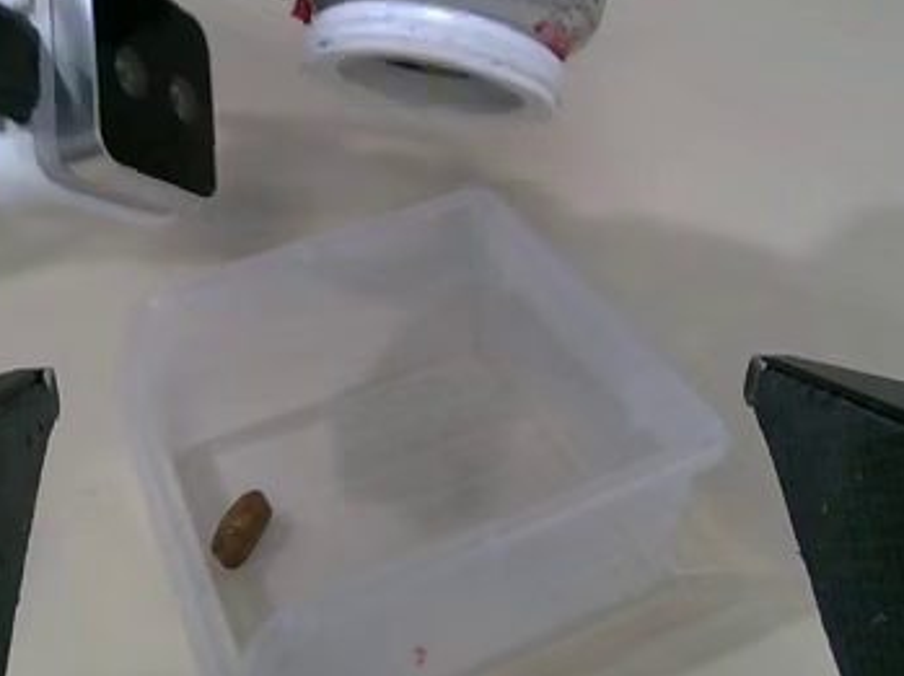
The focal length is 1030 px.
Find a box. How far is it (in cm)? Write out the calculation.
Position in the image: (604, 369)
Edges: (160, 539), (664, 365)
Apparent size = √((664 − 160)² + (539 − 365)²) = 533 px
Actual size ≈ 12.1 cm
Depth = focal length × actual size ÷ apparent size = 1030 × 12.1 ÷ 533 = 23.4 cm
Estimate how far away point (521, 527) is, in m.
0.204
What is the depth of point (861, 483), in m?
0.084
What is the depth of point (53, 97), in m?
0.170
